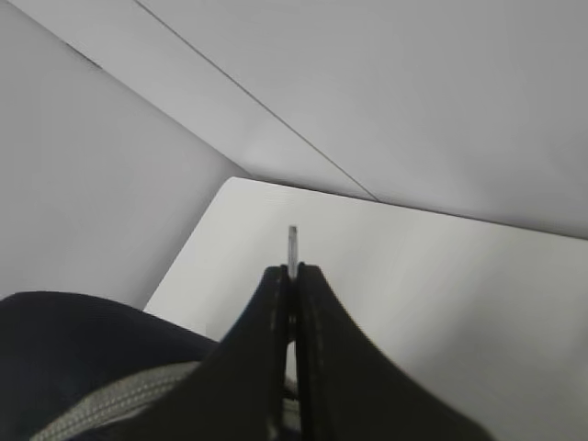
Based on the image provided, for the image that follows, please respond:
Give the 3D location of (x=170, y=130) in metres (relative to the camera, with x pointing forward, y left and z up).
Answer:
(0.727, 0.202, 0.117)

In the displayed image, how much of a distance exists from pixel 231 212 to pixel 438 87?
482 millimetres

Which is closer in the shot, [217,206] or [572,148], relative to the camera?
[572,148]

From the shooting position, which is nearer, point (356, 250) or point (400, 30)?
point (400, 30)

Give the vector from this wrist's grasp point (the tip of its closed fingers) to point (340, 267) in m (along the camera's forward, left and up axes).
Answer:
(0.263, -0.039, -0.029)

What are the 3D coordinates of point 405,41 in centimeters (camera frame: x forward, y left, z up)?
(17.5, -4.2, 6.3)

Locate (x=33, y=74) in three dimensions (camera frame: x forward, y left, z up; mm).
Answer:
(629, 363, 179)

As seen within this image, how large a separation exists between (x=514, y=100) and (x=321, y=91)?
115mm

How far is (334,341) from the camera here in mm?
82

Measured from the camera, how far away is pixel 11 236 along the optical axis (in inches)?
25.57

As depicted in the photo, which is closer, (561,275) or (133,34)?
(561,275)

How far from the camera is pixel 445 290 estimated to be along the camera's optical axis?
291 mm

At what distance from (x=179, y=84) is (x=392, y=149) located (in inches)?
10.16

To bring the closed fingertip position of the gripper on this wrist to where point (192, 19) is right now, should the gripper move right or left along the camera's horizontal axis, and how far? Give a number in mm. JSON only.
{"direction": "left", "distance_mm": 61}

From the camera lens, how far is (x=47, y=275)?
2.235ft

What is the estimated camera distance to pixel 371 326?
1.051 feet

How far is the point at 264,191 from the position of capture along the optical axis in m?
0.598

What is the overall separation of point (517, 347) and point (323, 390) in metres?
0.208

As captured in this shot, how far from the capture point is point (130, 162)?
27.84 inches

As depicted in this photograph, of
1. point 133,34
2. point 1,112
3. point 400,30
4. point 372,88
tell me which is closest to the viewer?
point 400,30

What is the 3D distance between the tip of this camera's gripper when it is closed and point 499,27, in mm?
106

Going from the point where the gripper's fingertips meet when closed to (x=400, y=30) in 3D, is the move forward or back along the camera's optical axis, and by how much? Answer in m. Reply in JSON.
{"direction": "forward", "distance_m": 0.050}

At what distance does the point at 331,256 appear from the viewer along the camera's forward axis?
40.3 cm

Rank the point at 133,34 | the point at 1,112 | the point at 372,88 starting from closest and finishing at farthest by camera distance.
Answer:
the point at 372,88 → the point at 133,34 → the point at 1,112

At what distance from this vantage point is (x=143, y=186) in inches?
28.53

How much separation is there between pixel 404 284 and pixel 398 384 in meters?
0.260

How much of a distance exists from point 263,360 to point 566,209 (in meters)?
0.209
